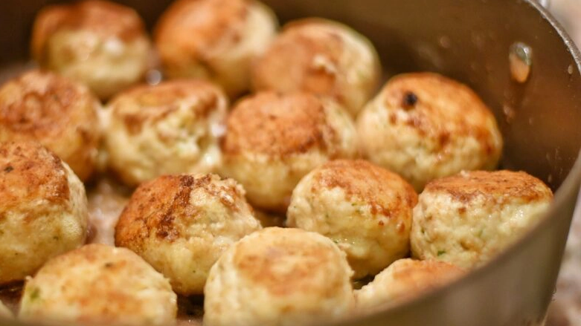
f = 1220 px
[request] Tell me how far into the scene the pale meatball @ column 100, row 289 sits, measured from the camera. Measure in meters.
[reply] Looking through the camera, the pale meatball @ column 100, row 289 is about 0.332 meters away.
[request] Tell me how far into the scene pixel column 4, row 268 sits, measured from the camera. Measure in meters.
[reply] Looking through the camera, pixel column 4, row 268 is about 0.379 meters away.
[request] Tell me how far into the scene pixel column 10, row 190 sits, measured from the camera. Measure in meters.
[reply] Looking through the camera, pixel column 10, row 190 is about 0.376 meters away.
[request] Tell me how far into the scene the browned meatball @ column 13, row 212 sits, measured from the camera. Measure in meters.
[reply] Looking through the camera, the browned meatball @ column 13, row 212 is about 0.372 meters away.
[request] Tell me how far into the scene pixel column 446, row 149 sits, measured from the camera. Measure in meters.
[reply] Looking through the camera, pixel column 446, row 149 is about 0.404 meters away.
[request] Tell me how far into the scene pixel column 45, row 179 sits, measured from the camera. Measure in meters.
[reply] Looking through the camera, pixel column 45, row 179 is about 0.379 meters away.
